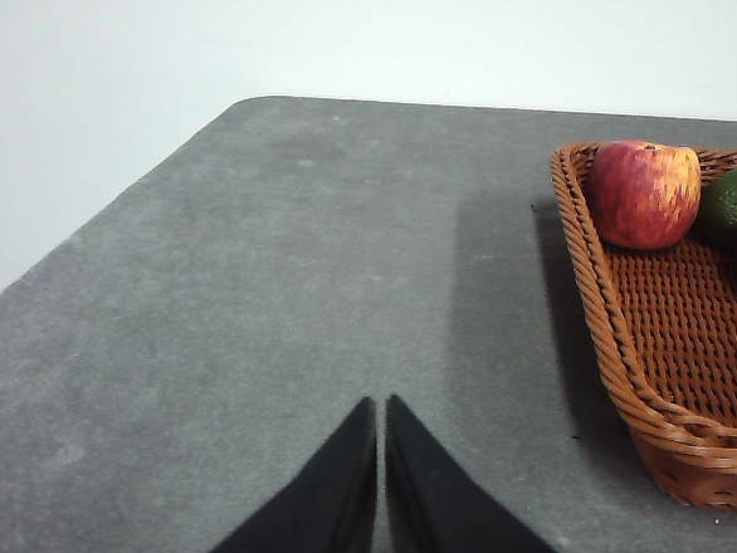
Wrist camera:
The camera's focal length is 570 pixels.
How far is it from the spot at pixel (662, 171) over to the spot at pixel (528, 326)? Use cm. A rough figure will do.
Best guess: 13 cm.
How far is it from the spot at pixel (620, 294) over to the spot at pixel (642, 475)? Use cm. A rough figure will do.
Best guess: 13 cm.
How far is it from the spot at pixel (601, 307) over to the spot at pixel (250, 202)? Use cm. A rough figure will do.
Best guess: 30 cm.
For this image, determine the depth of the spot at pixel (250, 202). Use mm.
About 469 mm from the camera.
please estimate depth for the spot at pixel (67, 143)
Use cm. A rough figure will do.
About 79 cm.
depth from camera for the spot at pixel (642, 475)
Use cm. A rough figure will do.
Around 25 cm.
